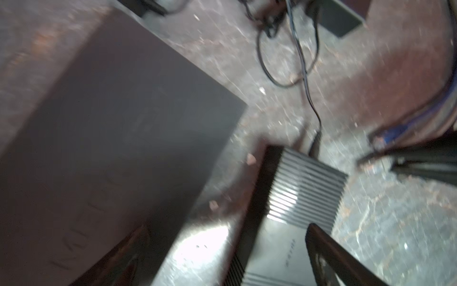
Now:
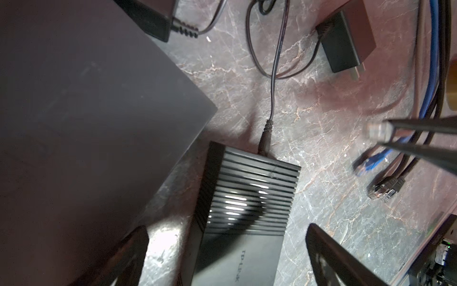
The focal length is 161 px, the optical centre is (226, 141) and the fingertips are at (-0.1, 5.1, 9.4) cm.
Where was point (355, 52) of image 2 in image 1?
[354, 13]
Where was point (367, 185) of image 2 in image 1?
[391, 161]
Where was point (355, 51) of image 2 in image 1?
[354, 12]
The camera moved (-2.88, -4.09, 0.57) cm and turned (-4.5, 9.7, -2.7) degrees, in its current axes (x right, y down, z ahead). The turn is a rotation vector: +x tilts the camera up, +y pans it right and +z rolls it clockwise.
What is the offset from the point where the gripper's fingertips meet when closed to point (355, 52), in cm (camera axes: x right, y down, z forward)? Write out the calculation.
In image 1: (354, 13)
Lens distortion: small
With the camera's turn undone = (354, 13) rotated by (4.5, -9.7, 2.7) degrees = (326, 13)
Disparity in y = 13 - 52 = -39 px
Pixels from centre = 13 - 141 = -128 px
Depth = (focal length * move down - pixels from centre * move ahead) / disparity = (161 * (-4.09) - (-128) * 0.57) / (-39) = (-658.49 - (-72.96)) / (-39) = -585.53 / (-39) = 15.0 cm
Right of the camera ~ 12.1 cm
Down from the camera ~ -7.8 cm
Offset = (right, down, depth) - fingertips = (12.1, -7.8, 15.0) - (-0.1, 5.1, 9.4) = (12.2, -12.9, 5.6) cm
Between the fingers? no
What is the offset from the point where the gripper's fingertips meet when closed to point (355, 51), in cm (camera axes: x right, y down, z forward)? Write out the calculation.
In image 1: (354, 12)
Lens distortion: small
With the camera's turn undone = (354, 12) rotated by (4.5, -9.7, 2.7) degrees = (326, 12)
Disparity in y = 12 - 51 = -39 px
Pixels from centre = 12 - 141 = -129 px
Depth = (focal length * move down - pixels from centre * move ahead) / disparity = (161 * (-4.09) - (-129) * 0.57) / (-39) = (-658.49 - (-73.53)) / (-39) = -584.96 / (-39) = 15.0 cm
Right of the camera ~ 12.1 cm
Down from the camera ~ -7.9 cm
Offset = (right, down, depth) - fingertips = (12.1, -7.9, 15.0) - (-0.1, 5.1, 9.4) = (12.2, -13.0, 5.6) cm
Between the fingers? no
